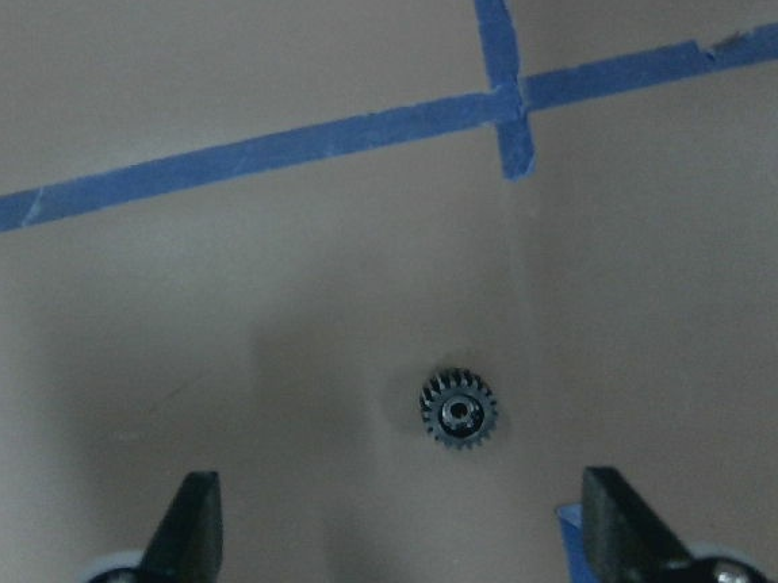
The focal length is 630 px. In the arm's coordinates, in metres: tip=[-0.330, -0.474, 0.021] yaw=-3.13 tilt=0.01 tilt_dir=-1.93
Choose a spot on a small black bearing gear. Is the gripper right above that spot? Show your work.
Small black bearing gear: at (458, 403)
Where the gripper would land: (389, 437)
Offset right in the image ≈ 0.020 m
Offset up in the image ≈ 0.012 m
Image right, in the arm's axes = (cos(yaw), sin(yaw)) = (cos(-3.13), sin(-3.13)) = (-1.000, -0.012)
Image up, in the arm's axes = (-sin(yaw), cos(yaw)) = (0.012, -1.000)
Move = offset right × image right + offset up × image up = 0.020 × (-1.000, -0.012) + 0.012 × (0.012, -1.000) = (-0.020, -0.012) m
Target = tip + move = (-0.330, -0.474) + (-0.020, -0.012) = (-0.350, -0.486) m
Length of the move = √((-0.020)² + (-0.012)²) = 0.023 m
Lined up (within 0.02 m)? 0.023 ≥ 0.02, so no
